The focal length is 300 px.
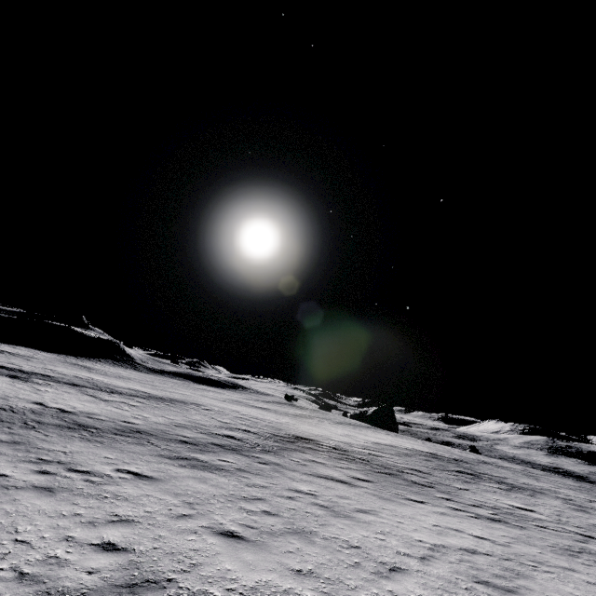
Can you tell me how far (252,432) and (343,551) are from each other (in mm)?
15603

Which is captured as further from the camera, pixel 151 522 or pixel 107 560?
pixel 151 522

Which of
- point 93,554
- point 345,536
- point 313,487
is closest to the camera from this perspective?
point 93,554

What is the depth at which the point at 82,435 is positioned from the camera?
1175cm

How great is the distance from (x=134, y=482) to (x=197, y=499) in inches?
72.9

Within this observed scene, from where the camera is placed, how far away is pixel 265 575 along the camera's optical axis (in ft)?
17.1

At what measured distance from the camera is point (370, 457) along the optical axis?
71.8 feet

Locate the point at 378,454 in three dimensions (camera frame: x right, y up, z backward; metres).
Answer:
(6.53, -12.72, -24.16)

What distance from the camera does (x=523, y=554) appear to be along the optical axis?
922 centimetres

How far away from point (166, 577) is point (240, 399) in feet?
164

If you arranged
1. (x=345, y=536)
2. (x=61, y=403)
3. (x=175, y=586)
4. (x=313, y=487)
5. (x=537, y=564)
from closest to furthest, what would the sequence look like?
(x=175, y=586), (x=345, y=536), (x=537, y=564), (x=313, y=487), (x=61, y=403)

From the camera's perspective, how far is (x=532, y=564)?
8508 millimetres

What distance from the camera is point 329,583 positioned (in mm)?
5387

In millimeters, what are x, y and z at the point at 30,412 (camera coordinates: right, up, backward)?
(-12059, -5138, -13422)

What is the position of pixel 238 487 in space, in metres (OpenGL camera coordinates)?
(-1.91, -6.13, -9.64)

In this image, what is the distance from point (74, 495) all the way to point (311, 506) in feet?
21.1

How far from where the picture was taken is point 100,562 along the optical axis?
4637 mm

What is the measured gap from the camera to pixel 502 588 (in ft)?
21.9

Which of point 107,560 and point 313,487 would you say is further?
point 313,487

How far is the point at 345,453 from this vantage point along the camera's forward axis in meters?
21.1

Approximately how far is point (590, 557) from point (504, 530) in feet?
8.46

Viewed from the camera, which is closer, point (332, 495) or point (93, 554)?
point (93, 554)

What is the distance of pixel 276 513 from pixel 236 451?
285 inches
